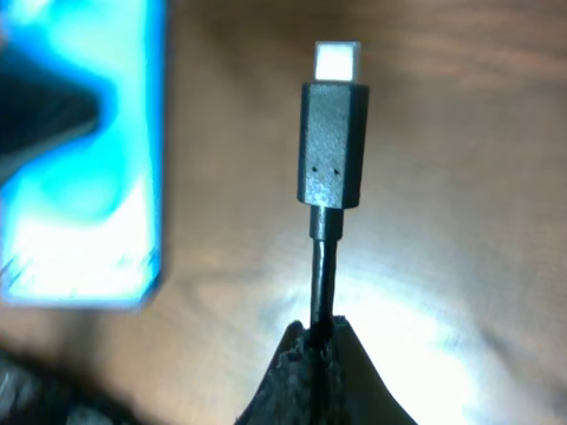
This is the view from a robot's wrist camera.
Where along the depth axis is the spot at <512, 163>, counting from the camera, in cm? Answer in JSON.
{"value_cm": 25.5}
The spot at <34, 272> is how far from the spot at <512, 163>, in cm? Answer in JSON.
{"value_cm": 28.4}
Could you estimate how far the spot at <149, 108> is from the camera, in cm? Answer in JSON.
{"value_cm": 16.1}
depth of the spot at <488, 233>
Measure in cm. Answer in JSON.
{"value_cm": 26.4}
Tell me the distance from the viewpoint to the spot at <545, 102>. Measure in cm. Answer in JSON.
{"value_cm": 24.5}
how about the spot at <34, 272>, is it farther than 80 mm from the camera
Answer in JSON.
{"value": true}
